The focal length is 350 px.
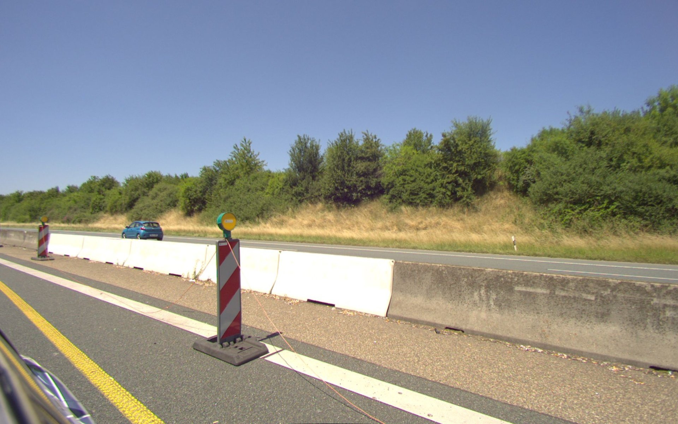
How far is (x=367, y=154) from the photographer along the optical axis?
34.9m

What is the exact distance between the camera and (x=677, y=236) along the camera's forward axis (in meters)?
18.5

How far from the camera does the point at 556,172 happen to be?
23.4 metres

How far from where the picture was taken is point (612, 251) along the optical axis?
1700cm

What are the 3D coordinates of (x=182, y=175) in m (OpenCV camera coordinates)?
(-29.59, -6.70, 68.92)

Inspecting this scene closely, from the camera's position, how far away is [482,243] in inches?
824

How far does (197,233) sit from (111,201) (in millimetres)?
39911

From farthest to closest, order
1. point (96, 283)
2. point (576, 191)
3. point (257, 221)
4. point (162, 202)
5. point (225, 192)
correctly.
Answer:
1. point (162, 202)
2. point (225, 192)
3. point (257, 221)
4. point (576, 191)
5. point (96, 283)

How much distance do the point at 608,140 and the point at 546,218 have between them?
20.7 ft

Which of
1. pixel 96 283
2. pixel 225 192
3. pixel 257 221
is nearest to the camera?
pixel 96 283

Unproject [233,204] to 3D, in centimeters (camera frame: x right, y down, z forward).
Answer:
(-1211, -79, 4274)

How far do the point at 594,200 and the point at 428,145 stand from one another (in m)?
17.9

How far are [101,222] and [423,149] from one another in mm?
62031

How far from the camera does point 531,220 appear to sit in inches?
893

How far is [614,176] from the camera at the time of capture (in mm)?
20824

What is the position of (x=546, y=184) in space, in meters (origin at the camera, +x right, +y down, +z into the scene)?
(13.79, -1.64, 22.83)

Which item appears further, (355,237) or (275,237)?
(275,237)

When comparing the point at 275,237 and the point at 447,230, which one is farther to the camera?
the point at 275,237

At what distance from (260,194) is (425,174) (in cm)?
2034

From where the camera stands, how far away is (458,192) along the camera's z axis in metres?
28.7

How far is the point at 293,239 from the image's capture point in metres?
29.7

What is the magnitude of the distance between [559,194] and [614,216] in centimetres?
324

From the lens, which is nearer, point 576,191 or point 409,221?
point 576,191
